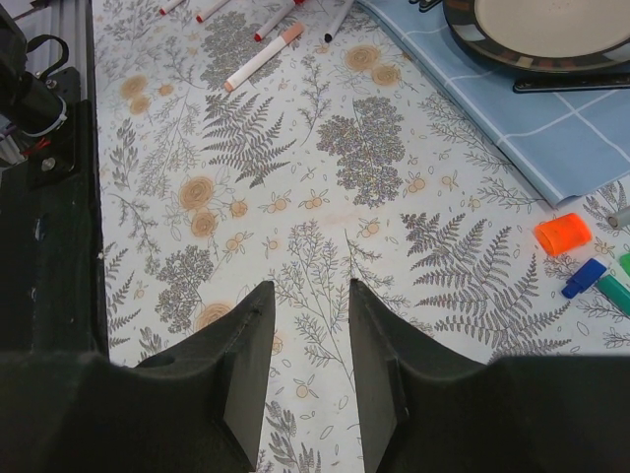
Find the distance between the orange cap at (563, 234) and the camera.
About 29.3 cm from the camera.

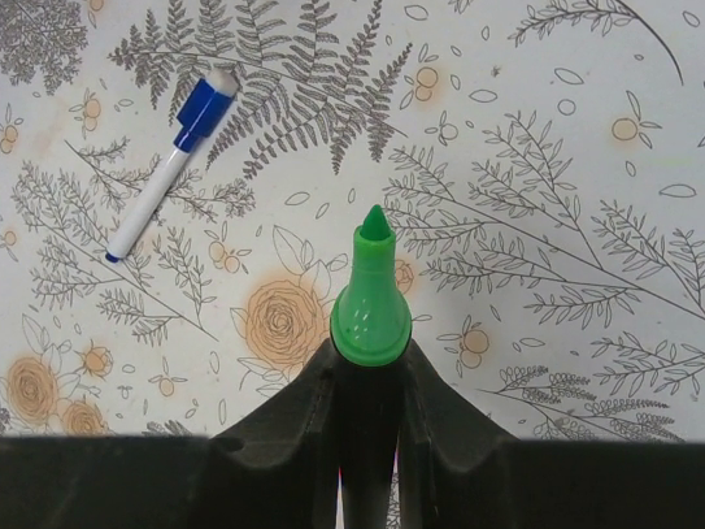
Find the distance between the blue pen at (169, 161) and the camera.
About 24.8 cm from the camera.

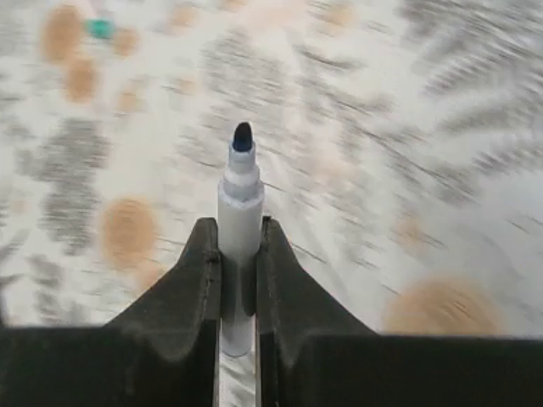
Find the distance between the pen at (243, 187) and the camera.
About 11.1 cm from the camera.

